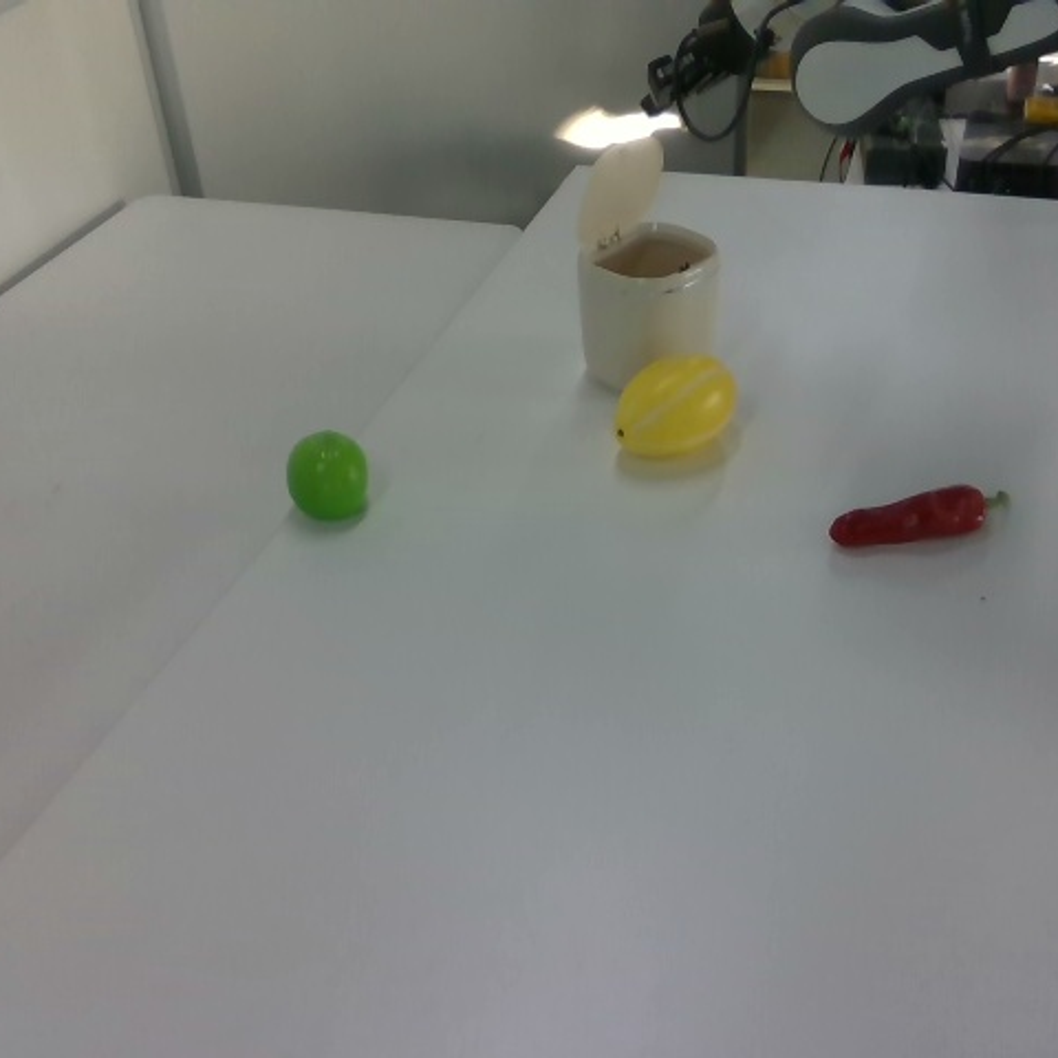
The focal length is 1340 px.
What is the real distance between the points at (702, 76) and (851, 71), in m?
0.246
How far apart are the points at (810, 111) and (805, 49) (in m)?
0.049
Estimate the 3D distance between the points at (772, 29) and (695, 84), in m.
0.123
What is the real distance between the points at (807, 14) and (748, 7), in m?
0.053
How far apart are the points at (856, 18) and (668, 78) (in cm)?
24.0
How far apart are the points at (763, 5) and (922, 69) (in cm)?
19.1
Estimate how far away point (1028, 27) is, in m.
0.968
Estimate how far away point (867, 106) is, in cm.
106.2
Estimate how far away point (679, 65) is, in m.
1.252
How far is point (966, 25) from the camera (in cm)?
99.0
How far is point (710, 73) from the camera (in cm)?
126.4
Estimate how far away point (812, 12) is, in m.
1.147
